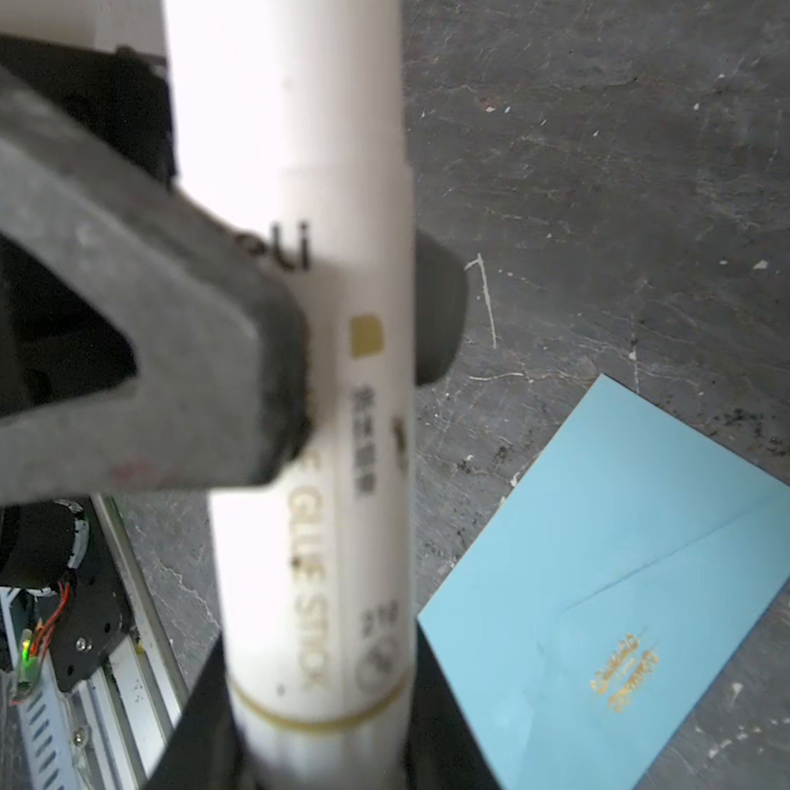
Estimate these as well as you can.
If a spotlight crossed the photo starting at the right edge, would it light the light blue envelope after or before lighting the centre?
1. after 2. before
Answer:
2
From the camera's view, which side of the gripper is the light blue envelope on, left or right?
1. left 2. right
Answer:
2
